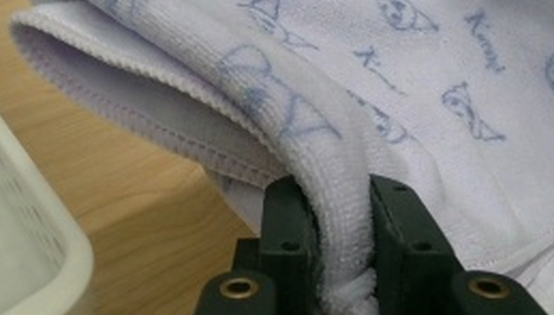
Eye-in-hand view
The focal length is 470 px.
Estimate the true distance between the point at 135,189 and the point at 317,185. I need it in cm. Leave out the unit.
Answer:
17.9
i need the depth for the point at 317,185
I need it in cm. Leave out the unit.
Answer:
9.0
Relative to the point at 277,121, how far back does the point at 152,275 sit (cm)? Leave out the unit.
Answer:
12.5
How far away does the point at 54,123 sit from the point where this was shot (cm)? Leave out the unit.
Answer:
27.5
